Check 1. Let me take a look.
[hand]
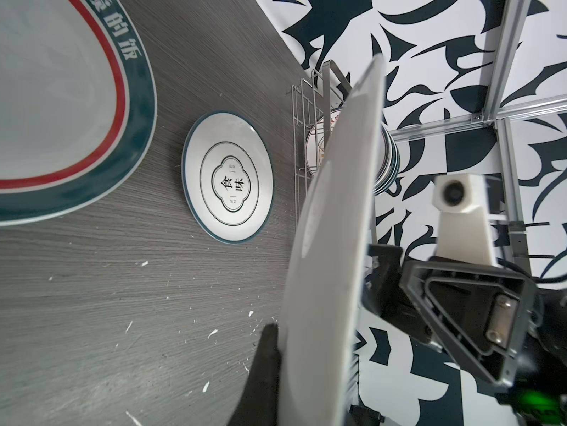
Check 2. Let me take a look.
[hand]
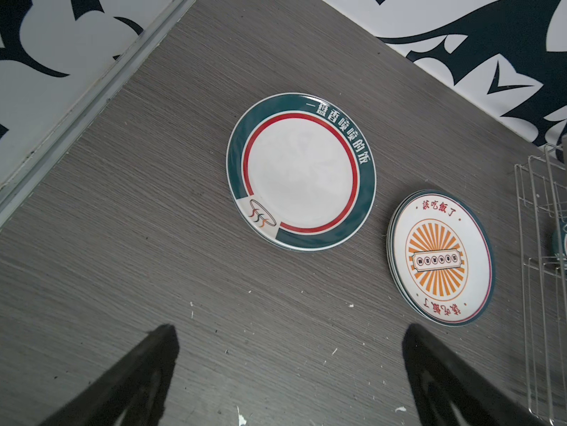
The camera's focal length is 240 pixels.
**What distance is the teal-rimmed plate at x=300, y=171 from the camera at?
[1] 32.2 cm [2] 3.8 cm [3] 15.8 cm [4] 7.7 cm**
1

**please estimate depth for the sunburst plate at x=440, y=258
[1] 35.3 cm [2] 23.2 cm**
1

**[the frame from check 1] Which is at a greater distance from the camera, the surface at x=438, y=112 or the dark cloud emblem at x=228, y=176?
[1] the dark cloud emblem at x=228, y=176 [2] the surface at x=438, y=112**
2

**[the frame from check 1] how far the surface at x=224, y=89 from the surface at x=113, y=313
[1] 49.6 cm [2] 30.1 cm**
2

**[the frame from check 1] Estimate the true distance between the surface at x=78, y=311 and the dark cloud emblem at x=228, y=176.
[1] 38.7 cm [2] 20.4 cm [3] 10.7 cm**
2

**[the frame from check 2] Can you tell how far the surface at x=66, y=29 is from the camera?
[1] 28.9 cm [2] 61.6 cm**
1

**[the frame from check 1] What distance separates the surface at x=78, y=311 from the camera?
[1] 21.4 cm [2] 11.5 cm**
1

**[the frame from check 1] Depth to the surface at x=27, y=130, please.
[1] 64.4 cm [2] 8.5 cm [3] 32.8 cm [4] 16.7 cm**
4

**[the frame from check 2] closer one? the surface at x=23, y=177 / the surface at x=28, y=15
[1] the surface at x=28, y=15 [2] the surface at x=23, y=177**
1

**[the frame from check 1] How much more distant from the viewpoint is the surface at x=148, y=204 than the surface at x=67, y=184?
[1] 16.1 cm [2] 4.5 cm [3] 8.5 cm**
3

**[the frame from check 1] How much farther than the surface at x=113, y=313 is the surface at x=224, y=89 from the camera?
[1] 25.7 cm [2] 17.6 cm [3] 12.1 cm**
3

